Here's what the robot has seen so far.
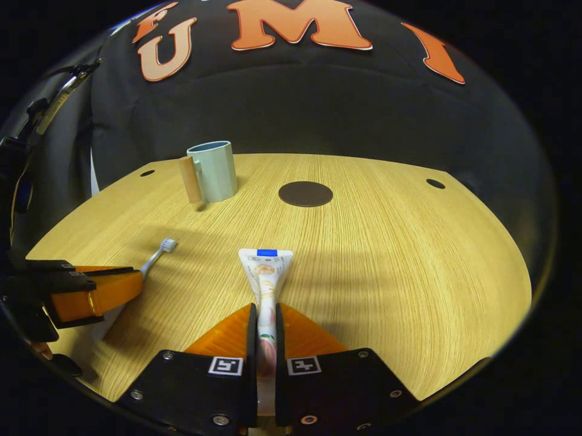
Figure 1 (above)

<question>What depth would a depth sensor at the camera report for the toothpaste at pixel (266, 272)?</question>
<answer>About 14.4 centimetres</answer>
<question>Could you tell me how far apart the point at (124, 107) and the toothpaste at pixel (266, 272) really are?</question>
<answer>About 83.4 centimetres</answer>
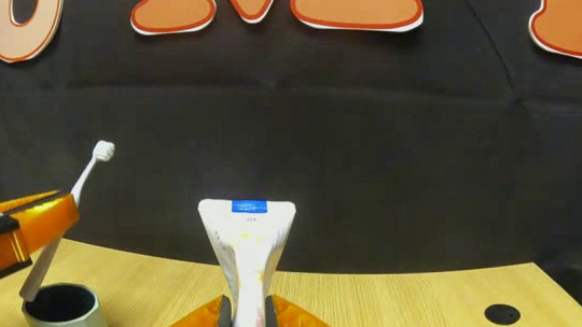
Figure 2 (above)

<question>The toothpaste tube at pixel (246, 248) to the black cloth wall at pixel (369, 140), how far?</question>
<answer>About 27.6 centimetres</answer>
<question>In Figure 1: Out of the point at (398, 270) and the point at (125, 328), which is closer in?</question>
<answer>The point at (125, 328)</answer>
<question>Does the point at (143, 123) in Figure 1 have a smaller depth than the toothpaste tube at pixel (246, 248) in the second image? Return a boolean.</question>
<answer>False</answer>
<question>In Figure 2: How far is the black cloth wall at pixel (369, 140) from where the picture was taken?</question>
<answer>About 39.4 centimetres</answer>
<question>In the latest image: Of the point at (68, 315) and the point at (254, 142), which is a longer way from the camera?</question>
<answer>The point at (254, 142)</answer>
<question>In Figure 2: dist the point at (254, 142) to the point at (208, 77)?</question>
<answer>About 10.5 centimetres</answer>
